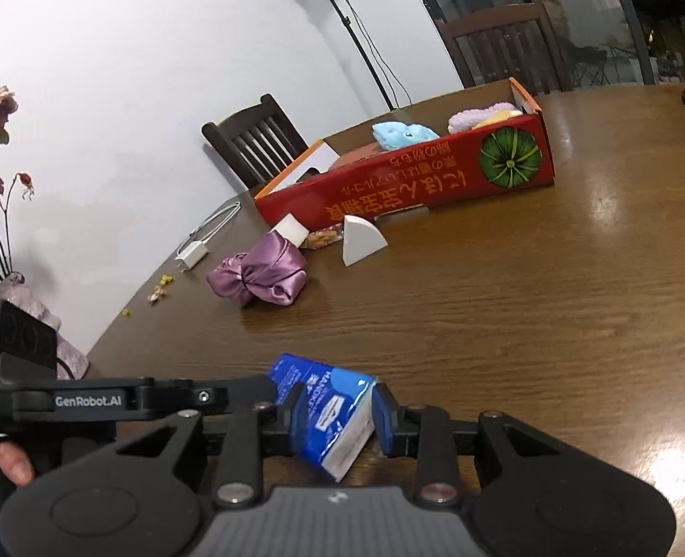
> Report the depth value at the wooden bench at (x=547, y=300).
~18.1 cm.
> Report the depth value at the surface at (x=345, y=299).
~28.0 cm.
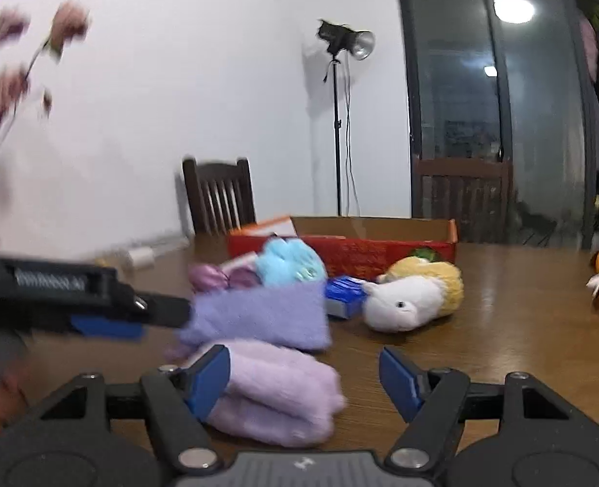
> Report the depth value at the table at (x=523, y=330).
~31.5 cm.
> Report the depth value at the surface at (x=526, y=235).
~192.6 cm.
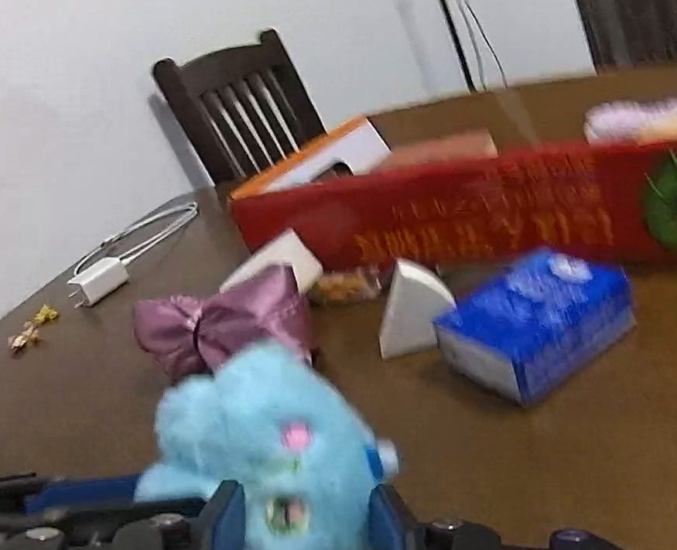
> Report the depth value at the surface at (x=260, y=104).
~113.6 cm.
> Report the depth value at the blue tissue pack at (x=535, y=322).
~21.6 cm.
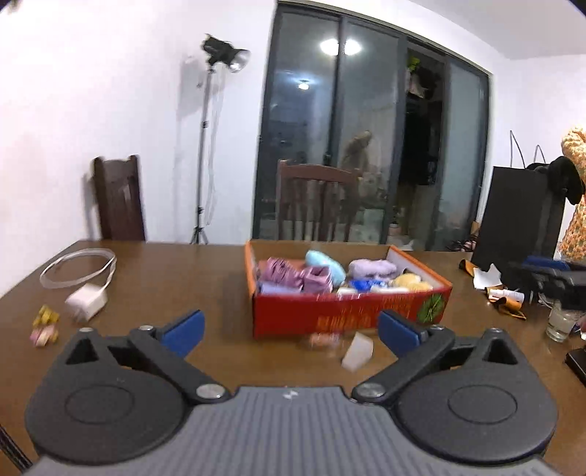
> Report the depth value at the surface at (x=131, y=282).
~45.1 cm.
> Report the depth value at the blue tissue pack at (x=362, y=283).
~48.7 cm.
